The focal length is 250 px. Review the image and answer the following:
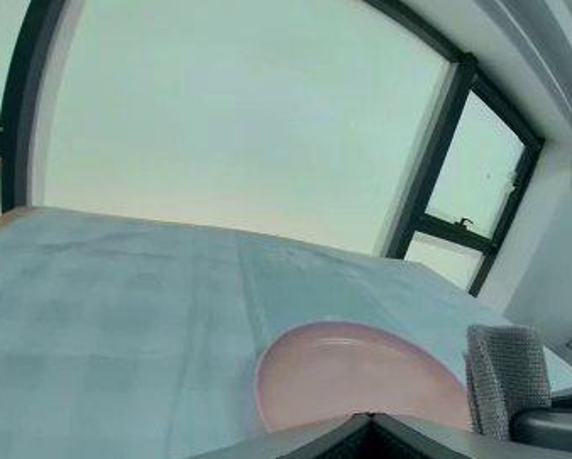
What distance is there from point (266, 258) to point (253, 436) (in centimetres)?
44.1

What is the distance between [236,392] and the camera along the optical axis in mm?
229

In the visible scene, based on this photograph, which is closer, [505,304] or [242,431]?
[242,431]

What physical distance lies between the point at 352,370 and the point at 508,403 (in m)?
0.24

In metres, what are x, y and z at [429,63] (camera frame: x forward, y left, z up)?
(1.051, -0.618, 0.848)

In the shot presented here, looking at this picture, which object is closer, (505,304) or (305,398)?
(305,398)

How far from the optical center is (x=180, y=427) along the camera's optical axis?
0.18 metres

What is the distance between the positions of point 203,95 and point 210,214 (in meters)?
0.44

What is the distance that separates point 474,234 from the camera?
1310 millimetres

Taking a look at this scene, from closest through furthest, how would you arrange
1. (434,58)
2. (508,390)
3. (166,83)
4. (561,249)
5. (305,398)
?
(508,390)
(305,398)
(166,83)
(434,58)
(561,249)

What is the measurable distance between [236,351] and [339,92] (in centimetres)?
106.9

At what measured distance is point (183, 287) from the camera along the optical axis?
1.336ft

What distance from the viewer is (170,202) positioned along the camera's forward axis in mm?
1034

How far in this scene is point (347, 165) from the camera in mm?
1130

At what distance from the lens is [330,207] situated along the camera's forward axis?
1.17 metres

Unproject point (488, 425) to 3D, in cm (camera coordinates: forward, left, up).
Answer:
(7.2, -9.1, -9.3)

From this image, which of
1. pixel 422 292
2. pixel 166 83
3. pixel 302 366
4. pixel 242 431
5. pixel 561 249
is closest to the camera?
pixel 242 431

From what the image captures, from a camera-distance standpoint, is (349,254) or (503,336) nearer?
(503,336)

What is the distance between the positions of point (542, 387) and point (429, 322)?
16.70 inches

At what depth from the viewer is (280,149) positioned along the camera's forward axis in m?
1.06

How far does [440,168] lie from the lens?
44.09 inches

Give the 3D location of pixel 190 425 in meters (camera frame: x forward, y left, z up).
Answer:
(0.184, 0.093, -0.157)

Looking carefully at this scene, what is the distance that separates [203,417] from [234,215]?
93.9 cm
